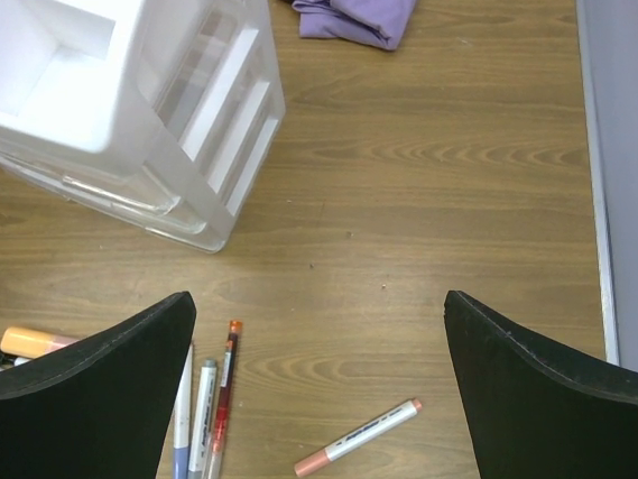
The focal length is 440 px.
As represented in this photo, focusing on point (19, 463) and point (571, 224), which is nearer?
point (19, 463)

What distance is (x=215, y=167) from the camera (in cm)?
34.7

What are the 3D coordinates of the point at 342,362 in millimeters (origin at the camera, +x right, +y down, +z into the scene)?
(22, 113, 401)

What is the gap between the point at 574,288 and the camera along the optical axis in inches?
16.19

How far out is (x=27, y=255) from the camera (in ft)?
1.41

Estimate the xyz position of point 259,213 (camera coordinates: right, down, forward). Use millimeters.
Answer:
(-58, -25, 434)

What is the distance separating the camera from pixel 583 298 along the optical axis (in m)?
0.41

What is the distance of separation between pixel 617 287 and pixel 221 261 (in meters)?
0.40

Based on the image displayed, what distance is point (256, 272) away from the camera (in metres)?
0.42

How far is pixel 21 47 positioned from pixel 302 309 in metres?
0.28

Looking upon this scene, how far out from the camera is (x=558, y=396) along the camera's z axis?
0.237ft

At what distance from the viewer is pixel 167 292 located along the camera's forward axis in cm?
41.9

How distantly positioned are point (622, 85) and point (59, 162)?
1.751ft

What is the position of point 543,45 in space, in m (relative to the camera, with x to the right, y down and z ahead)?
(0.246, -0.213, 0.472)

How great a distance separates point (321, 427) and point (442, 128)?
1.034 feet

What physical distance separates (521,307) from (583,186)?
0.14 meters

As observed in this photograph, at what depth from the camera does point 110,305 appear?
417 millimetres

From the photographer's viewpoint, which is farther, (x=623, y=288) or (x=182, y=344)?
(x=623, y=288)

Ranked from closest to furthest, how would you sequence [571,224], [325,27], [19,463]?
1. [19,463]
2. [571,224]
3. [325,27]

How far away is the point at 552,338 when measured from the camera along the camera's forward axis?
15.81 inches

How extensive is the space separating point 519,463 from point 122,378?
0.09m

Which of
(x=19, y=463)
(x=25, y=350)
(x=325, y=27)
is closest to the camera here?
(x=19, y=463)

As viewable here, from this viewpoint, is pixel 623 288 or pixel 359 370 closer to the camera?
pixel 359 370
